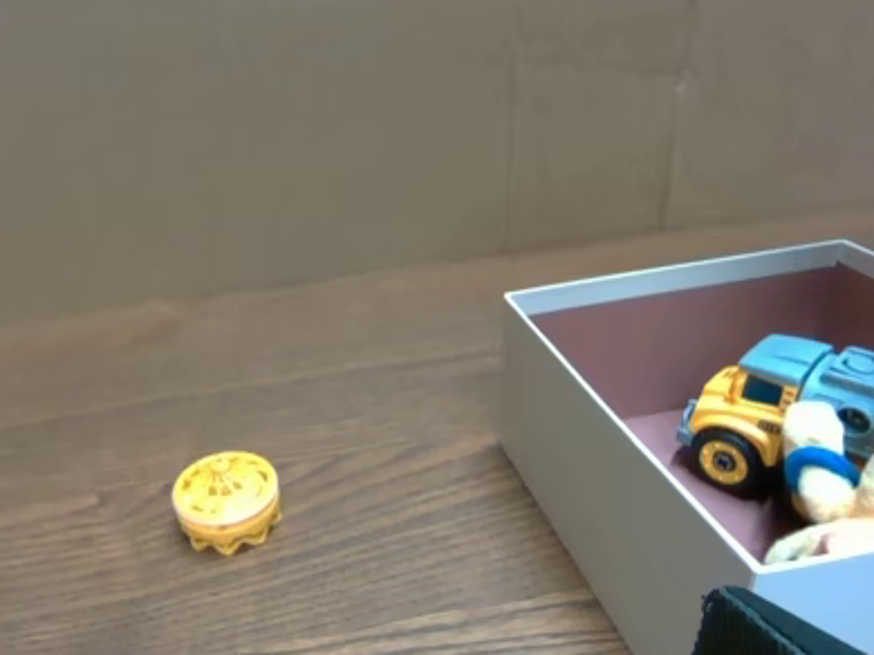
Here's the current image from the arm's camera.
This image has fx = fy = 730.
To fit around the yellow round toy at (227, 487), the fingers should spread 5 centimetres.
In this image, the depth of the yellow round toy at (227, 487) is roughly 35 centimetres.
